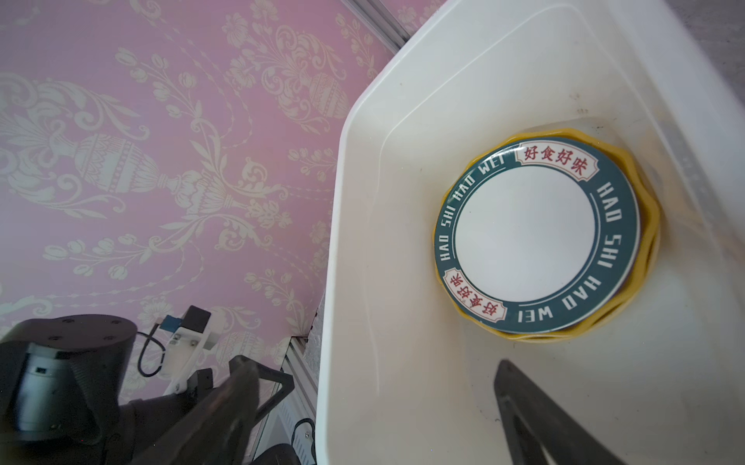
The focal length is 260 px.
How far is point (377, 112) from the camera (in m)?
0.294
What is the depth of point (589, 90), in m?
0.241
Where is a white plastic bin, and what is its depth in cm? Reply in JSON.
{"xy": [505, 66], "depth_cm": 24.4}
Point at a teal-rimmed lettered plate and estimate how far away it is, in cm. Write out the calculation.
Location: (536, 229)
Edge pixels: (510, 143), (563, 327)
Size in pixels = √((563 − 510)² + (327 − 143)²) = 191 px
Actual size ≈ 17.5 cm
Depth = focal length × actual size ÷ size in pixels = 260 × 17.5 ÷ 191 = 23.8 cm
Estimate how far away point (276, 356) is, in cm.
62.0
